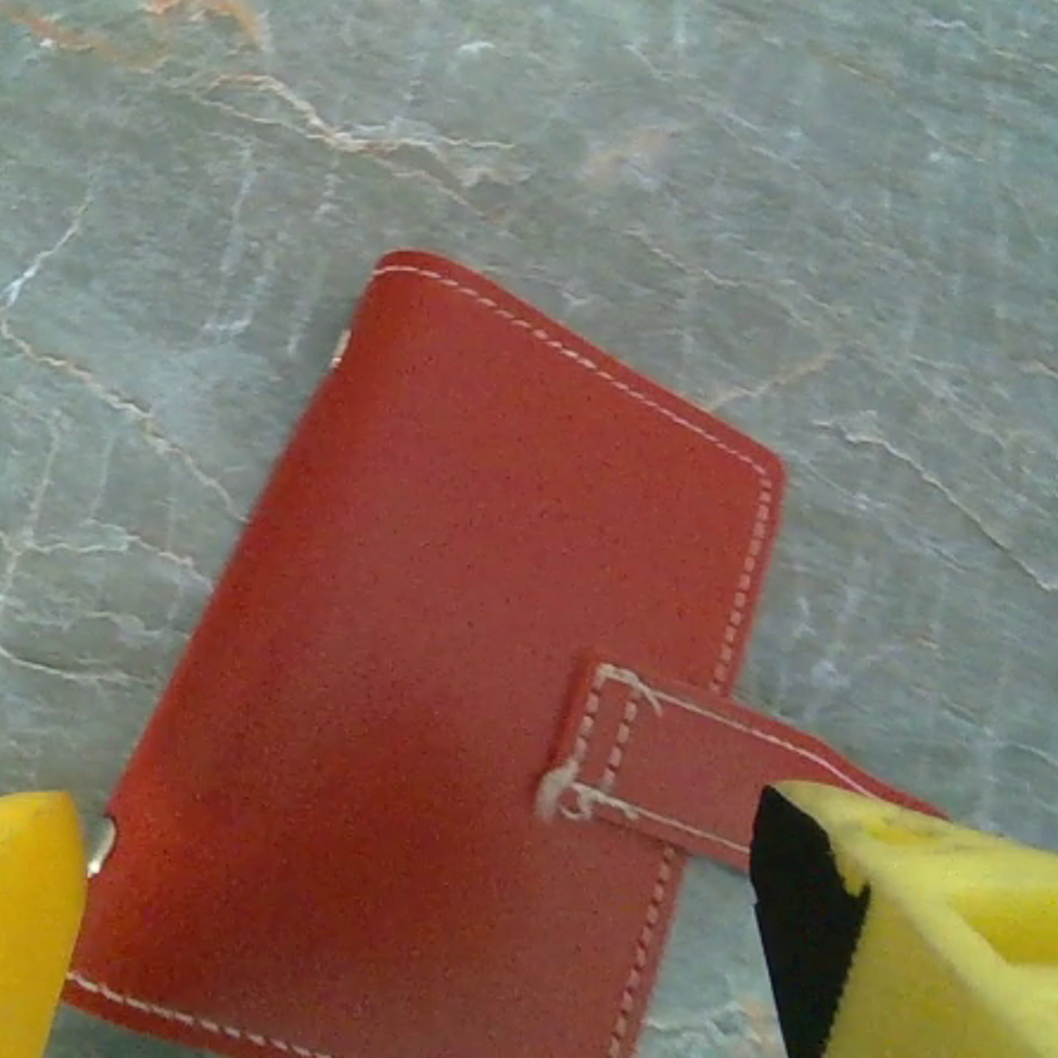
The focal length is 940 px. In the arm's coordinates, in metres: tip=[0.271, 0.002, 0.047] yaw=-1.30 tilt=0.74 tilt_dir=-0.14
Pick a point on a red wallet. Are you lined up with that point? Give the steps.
Red wallet: pixel (459, 705)
Going straight down, the gripper lands at: (347, 810)
Gap right in the picture ≈ 0.015 m
Gap up in the picture ≈ 0.012 m
Picture right, in the arm's axes = (cos(yaw), sin(yaw)) = (cos(-1.30), sin(-1.30)) = (0.267, -0.964)
Picture up, in the arm's axes = (-sin(yaw), cos(yaw)) = (0.964, 0.267)
Move = gap right * picture right + gap up * picture up = 0.015 * (0.267, -0.964) + 0.012 * (0.964, 0.267) = (0.016, -0.011) m
Target = tip + move = (0.271, 0.002) + (0.016, -0.011) = (0.287, -0.009) m
Length of the move = sqrt(0.016^2 + (-0.011)^2) = 0.019 m
Lined up (within 0.02 m)? 0.019 < 0.02, so yes
